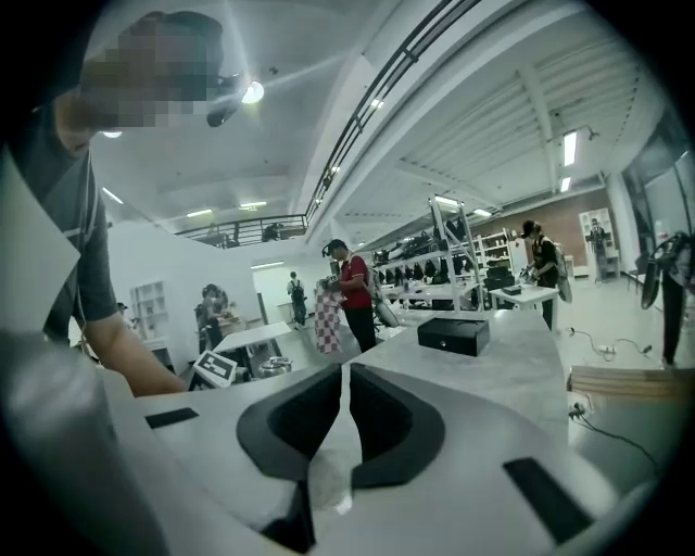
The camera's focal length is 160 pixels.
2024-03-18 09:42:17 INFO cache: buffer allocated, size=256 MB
Q1. Of pixel (387, 241) and the black box seen at (453, 335), is the latter farther from the camera? Answer yes or no.
A1. no

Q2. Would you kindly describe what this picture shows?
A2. A fisheye view past a gripper's dark jaws shows a bright, white-walled workspace with several people standing near tables and shelves, and a railed upper level above.

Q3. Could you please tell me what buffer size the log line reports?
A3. The log line reports a buffer size of 256 MB.

Q4. Give the depth of pixel (331, 215) relative to the camera. Report lengths in centimetres.
A4. 310 centimeters

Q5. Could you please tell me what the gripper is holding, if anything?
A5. Nothing that I can see

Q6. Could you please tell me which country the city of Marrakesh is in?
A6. Morocco

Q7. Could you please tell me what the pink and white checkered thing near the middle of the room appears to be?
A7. It appears to be a piece of checkered cloth or a garment.

